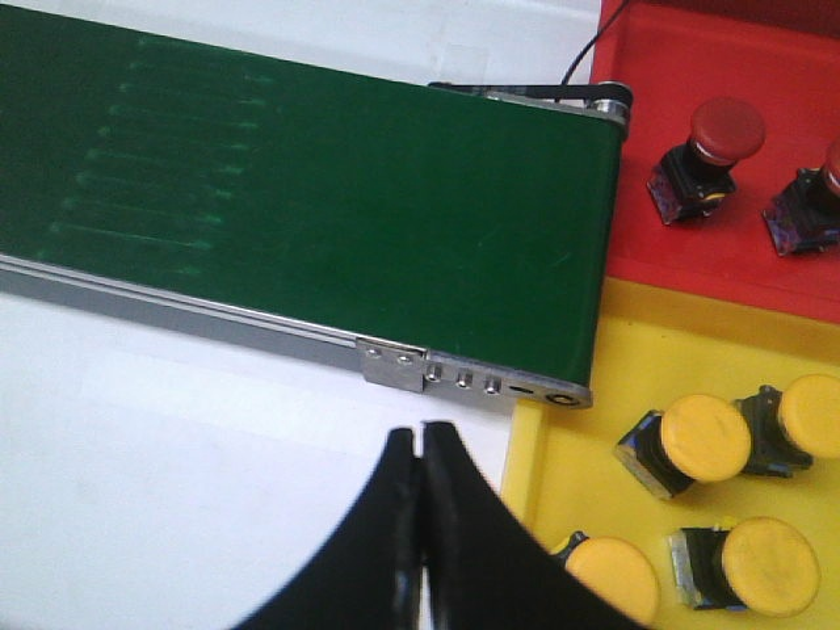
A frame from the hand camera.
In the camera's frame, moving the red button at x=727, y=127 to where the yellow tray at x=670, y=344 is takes 0.6 in left, 4.5 in down and 1.4 in forward.
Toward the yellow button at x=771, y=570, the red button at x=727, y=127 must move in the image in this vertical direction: down.
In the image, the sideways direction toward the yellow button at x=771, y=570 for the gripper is right.
